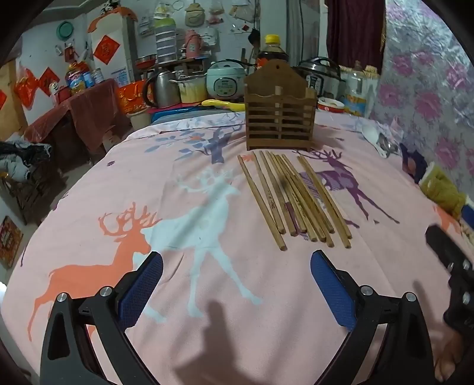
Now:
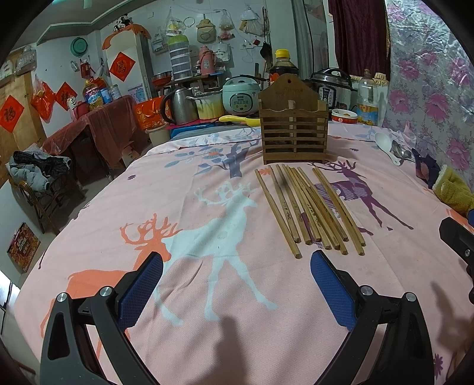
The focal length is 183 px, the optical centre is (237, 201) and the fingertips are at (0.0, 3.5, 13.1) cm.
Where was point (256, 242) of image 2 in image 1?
[239, 233]
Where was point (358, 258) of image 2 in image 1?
[345, 251]
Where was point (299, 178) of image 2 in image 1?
[283, 166]
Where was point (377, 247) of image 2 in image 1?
[363, 240]
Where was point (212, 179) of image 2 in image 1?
[193, 165]
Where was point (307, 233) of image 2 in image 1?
[292, 224]
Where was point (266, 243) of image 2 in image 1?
[250, 233]
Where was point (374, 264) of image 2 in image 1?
[361, 258]
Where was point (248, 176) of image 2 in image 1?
[231, 162]
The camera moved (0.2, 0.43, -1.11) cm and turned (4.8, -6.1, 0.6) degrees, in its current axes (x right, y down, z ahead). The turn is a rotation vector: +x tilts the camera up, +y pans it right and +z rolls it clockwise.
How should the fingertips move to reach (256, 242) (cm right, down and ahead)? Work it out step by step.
Match in image 1: (239, 233)
Lens distortion: small
Corrected for the turn = (239, 233) rotated by (-4.8, 6.1, -0.6) degrees = (259, 249)
Parallax in y = 249 − 242 = 7 px, too small to triangulate
Estimated depth ≈ 20.7 cm
Right of the camera ≈ 2.1 cm
Down from the camera ≈ 4.8 cm
From the fingertips = (right, down, depth) − fingertips = (2.1, 4.8, 20.7) − (0.0, 3.5, 13.1) = (2.1, 1.3, 7.6) cm
Would the fingertips close on that exact spot? no
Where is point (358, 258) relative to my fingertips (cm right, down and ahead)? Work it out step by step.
Match in image 1: (345, 251)
Lens distortion: too large to triangulate
Estimated depth ≈ 16.5 cm
Right of the camera ≈ 13.6 cm
Down from the camera ≈ 6.4 cm
From the fingertips = (right, down, depth) − fingertips = (13.6, 6.4, 16.5) − (0.0, 3.5, 13.1) = (13.6, 2.9, 3.4) cm
Would the fingertips close on that exact spot? no
